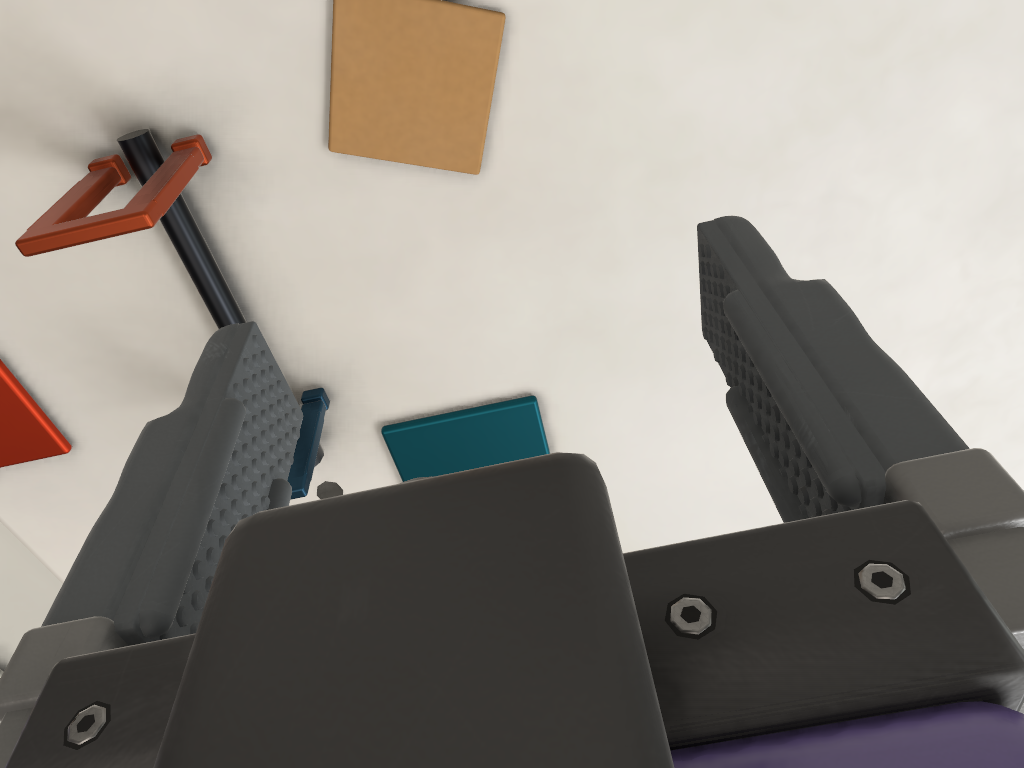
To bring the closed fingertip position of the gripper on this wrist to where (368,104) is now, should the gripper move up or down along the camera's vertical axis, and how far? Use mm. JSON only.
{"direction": "up", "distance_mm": 127}

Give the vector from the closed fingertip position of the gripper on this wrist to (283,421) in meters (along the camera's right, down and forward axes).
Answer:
(-0.044, 0.021, -0.003)

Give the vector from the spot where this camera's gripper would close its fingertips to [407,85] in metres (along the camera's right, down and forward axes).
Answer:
(-0.046, -0.135, 0.193)

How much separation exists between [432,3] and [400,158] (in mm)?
76

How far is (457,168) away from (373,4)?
0.086 m

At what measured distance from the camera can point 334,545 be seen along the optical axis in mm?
53

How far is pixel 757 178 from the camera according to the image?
0.398m

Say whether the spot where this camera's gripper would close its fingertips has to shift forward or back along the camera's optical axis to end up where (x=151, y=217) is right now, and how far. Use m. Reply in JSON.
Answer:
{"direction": "forward", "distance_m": 0.140}

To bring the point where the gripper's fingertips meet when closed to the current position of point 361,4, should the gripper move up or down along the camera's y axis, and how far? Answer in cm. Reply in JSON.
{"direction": "up", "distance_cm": 16.3}

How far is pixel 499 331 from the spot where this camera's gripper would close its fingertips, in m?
0.293

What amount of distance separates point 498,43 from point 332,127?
0.093 m

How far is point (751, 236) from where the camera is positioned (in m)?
0.136

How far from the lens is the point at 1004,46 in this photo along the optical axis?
1.193 ft

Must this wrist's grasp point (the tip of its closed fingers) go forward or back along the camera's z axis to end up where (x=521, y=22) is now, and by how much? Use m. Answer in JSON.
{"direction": "forward", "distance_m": 0.184}

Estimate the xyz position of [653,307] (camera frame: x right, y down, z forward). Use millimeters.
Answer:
(89, -48, 447)

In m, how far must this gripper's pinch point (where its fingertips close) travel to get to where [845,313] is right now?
0.074

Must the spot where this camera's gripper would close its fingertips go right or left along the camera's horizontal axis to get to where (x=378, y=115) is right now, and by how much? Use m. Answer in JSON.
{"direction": "left", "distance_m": 0.062}

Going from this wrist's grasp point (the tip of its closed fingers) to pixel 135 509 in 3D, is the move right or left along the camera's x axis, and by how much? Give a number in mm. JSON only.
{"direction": "left", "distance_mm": 53}

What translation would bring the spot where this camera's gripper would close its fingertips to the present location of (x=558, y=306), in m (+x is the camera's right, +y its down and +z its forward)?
(0.035, -0.035, 0.284)

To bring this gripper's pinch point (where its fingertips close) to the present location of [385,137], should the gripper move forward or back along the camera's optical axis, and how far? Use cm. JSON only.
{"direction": "forward", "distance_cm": 20.8}
